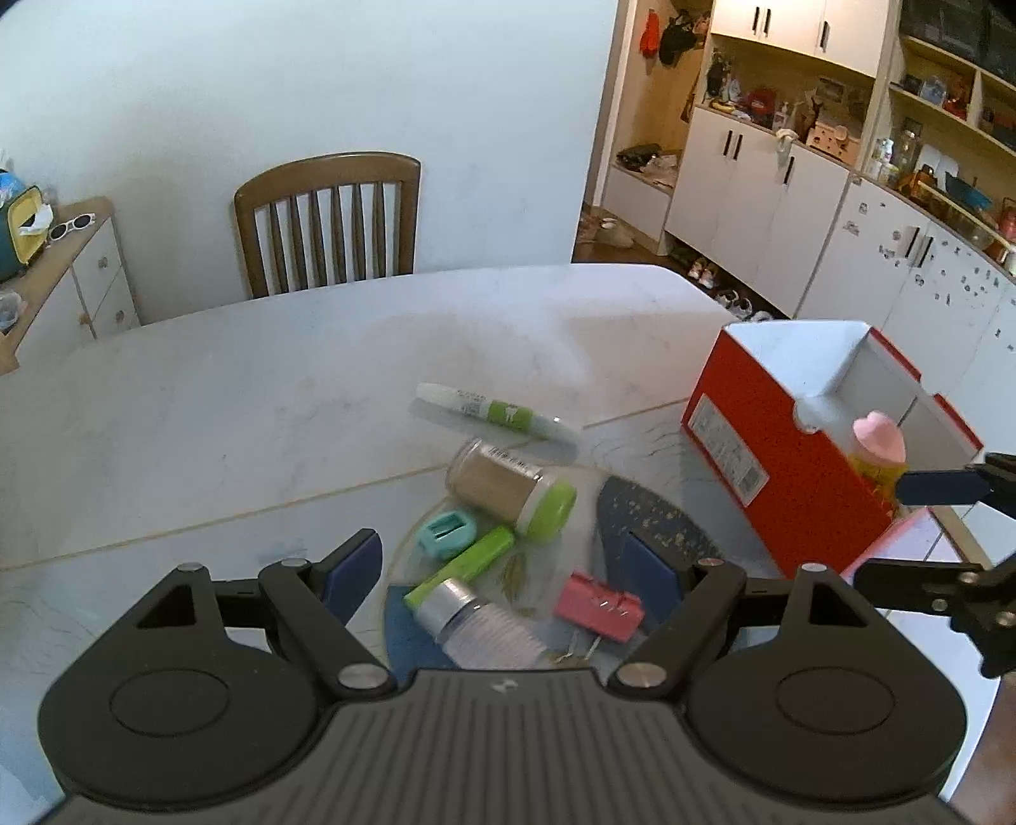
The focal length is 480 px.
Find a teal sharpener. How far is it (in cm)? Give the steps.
Location: (445, 532)
Opposite edges: (423, 551), (472, 516)
Size in the image = sqrt((472 - 423)^2 + (551 - 516)^2) = 60 px
Physical size ≈ 4.0 cm
Distance = focal length * physical size / size in the image = 480 * 4.0 / 60 = 32.0 cm
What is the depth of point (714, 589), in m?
0.088
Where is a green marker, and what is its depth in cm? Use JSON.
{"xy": [461, 565], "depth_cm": 28.5}
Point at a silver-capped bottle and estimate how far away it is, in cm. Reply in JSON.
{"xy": [477, 626], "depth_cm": 23.6}
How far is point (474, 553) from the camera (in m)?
0.293
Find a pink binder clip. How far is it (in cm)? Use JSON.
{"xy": [597, 607], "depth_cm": 26.6}
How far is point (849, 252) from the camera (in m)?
1.520
